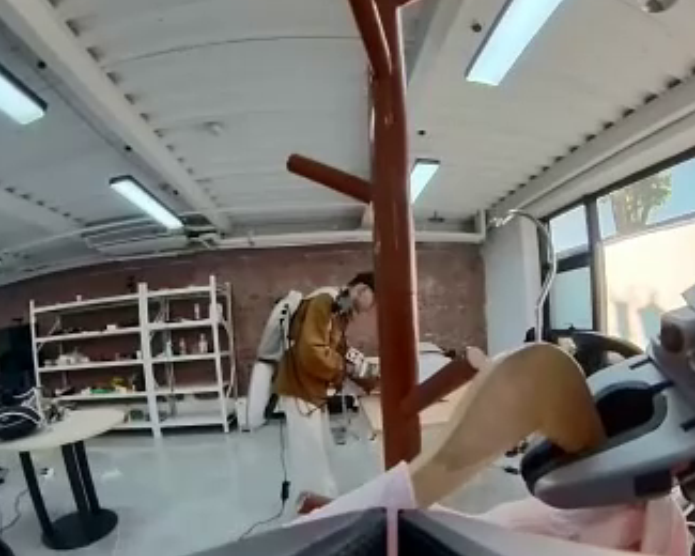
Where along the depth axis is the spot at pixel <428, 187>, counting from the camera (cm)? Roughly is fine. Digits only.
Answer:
427
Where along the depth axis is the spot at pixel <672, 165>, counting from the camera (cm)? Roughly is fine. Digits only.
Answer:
224
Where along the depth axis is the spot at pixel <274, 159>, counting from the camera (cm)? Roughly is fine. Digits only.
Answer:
341
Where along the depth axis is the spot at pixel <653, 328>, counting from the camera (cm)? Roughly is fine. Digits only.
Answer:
246
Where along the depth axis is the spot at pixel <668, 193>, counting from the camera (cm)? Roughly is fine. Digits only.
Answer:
235
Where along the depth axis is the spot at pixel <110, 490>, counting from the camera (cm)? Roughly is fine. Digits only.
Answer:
219
